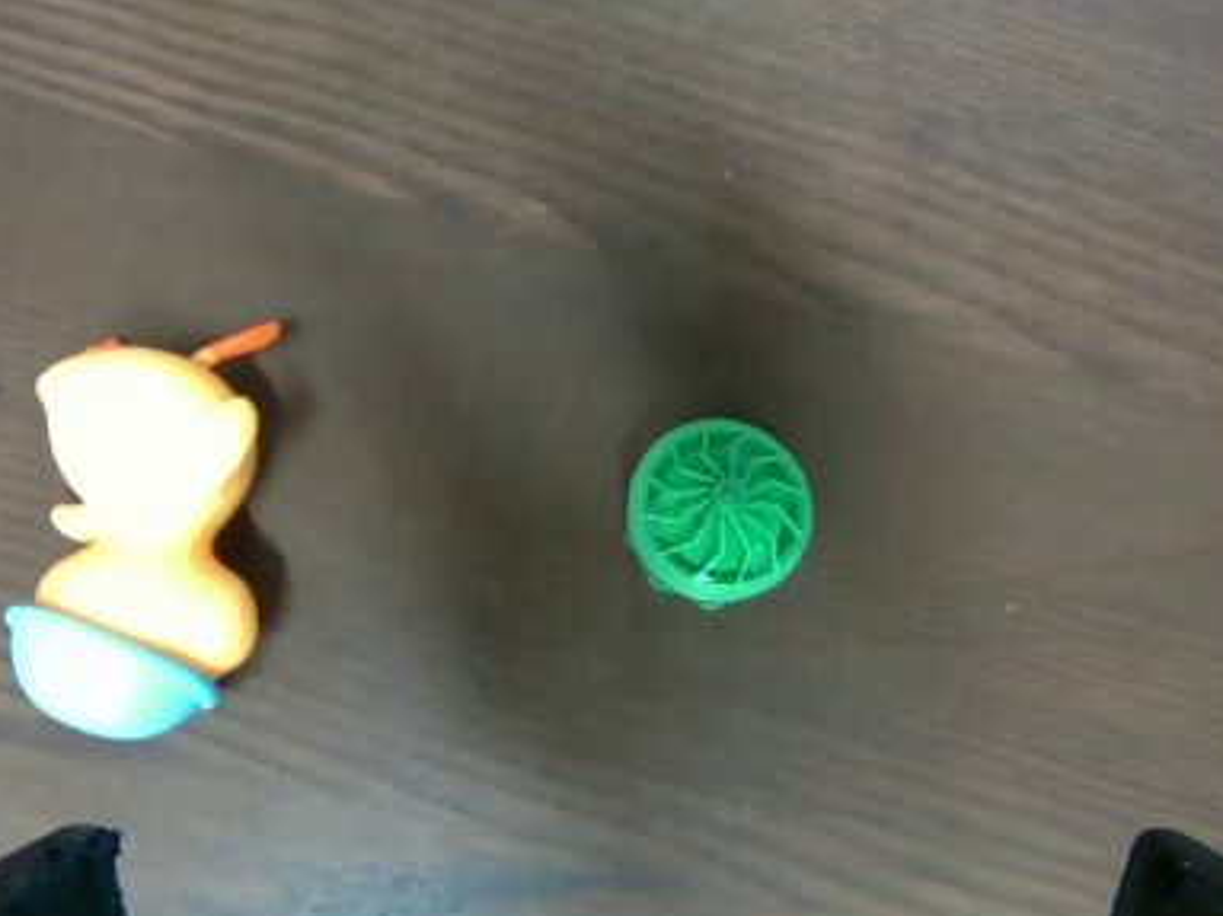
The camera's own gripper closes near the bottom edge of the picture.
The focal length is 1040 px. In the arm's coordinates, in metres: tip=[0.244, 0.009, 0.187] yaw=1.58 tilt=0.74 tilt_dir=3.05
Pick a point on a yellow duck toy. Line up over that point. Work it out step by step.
Yellow duck toy: pixel (132, 633)
Spot straight below the gripper: (530, 839)
Gap right in the picture ≈ -0.099 m
Gap up in the picture ≈ 0.047 m
Picture right, in the arm's axes = (cos(yaw), sin(yaw)) = (cos(1.58), sin(1.58)) = (-0.009, 1.000)
Picture up, in the arm's axes = (-sin(yaw), cos(yaw)) = (-1.000, -0.009)
Move = gap right × picture right + gap up × picture up = -0.099 × (-0.009, 1.000) + 0.047 × (-1.000, -0.009) = (-0.046, -0.099) m
Goal = tip + move = (0.244, 0.009) + (-0.046, -0.099) = (0.198, -0.090) m
Distance to move = √((-0.046)² + (-0.099)²) = 0.109 m
Lined up already (within 0.02 m)? 0.109 ≥ 0.02, so no
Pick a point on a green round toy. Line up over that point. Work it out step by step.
Green round toy: pixel (720, 486)
Spot straight below the gripper: (530, 839)
Gap right in the picture ≈ 0.048 m
Gap up in the picture ≈ 0.095 m
Picture right, in the arm's axes = (cos(yaw), sin(yaw)) = (cos(1.58), sin(1.58)) = (-0.009, 1.000)
Picture up, in the arm's axes = (-sin(yaw), cos(yaw)) = (-1.000, -0.009)
Move = gap right × picture right + gap up × picture up = 0.048 × (-0.009, 1.000) + 0.095 × (-1.000, -0.009) = (-0.095, 0.047) m
Goal = tip + move = (0.244, 0.009) + (-0.095, 0.047) = (0.149, 0.056) m
Distance to move = √((-0.095)² + 0.047²) = 0.106 m
Lined up already (within 0.02 m)? 0.106 ≥ 0.02, so no
